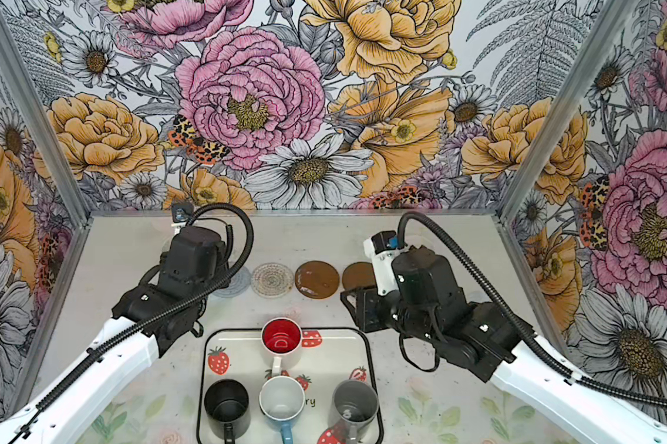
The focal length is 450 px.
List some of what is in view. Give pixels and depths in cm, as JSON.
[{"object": "multicolour woven round coaster", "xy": [270, 280], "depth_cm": 109.4}, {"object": "scratched dark wooden round coaster", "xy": [316, 278], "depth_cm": 109.9}, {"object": "blue handled white mug", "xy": [282, 397], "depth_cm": 86.0}, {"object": "black mug", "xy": [228, 402], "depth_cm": 87.9}, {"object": "red inside white mug", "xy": [281, 336], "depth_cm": 95.7}]
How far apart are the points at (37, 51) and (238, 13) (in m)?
0.433
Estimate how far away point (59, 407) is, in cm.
44.6
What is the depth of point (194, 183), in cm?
121.4
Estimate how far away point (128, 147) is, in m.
1.127
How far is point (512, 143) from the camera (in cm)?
112.5
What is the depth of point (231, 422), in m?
0.782
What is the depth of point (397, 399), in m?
0.908
